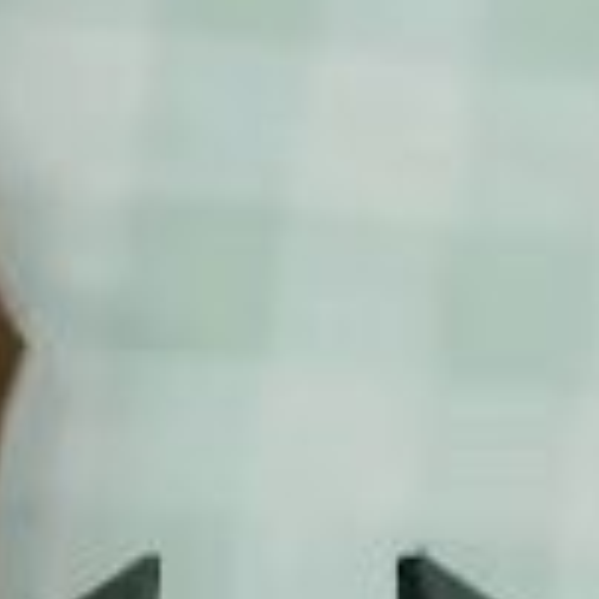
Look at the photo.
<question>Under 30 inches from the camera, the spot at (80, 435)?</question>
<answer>Yes</answer>
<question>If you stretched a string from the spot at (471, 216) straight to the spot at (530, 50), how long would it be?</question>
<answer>1.8 inches</answer>
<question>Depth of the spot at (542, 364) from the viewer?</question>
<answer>13.8 inches</answer>
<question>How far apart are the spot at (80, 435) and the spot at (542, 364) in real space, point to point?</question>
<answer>4.7 inches</answer>
